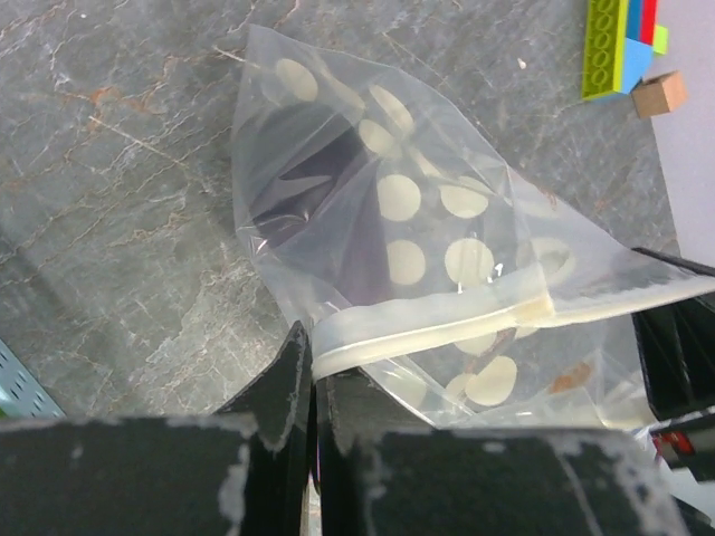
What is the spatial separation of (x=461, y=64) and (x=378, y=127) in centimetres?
9.8

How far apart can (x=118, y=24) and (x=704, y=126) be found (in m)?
0.539

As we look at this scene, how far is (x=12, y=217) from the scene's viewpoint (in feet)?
0.845

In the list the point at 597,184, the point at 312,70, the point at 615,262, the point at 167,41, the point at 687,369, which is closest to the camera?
the point at 687,369

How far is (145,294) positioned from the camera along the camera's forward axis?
29.4cm

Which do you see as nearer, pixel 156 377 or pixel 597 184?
pixel 156 377

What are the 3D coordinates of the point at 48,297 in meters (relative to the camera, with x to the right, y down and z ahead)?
(-0.181, 0.017, 0.269)

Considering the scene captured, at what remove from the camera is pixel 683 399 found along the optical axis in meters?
0.212

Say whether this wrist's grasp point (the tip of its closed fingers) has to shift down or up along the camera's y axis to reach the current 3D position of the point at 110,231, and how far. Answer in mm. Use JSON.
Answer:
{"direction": "up", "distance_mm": 41}

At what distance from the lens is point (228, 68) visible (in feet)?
1.010

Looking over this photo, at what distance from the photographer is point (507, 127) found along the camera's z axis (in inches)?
16.55

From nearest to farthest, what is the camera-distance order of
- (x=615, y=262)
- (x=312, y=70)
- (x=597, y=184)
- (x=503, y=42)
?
(x=615, y=262)
(x=312, y=70)
(x=503, y=42)
(x=597, y=184)

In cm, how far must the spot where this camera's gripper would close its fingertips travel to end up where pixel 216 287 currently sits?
18.5

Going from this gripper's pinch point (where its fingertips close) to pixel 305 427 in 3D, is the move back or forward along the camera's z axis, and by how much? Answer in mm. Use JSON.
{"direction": "back", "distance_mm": 72}

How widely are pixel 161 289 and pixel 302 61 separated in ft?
0.595

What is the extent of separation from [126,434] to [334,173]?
31.7 centimetres

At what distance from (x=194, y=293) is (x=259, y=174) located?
0.295ft

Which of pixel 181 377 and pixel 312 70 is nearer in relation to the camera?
pixel 181 377

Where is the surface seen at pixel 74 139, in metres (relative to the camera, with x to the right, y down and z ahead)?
(-0.166, -0.075, 0.269)

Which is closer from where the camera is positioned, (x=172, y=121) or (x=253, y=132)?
(x=172, y=121)

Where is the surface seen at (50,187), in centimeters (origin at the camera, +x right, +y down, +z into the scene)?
(-17.7, -4.7, 26.5)

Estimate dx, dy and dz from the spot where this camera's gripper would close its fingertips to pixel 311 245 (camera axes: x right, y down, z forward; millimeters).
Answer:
(-19, -34, 177)

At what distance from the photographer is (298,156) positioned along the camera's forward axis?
332mm

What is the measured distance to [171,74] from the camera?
0.291m

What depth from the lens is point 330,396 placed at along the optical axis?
8.7cm

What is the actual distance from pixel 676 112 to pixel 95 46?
1.743 feet

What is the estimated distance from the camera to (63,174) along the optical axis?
0.878ft
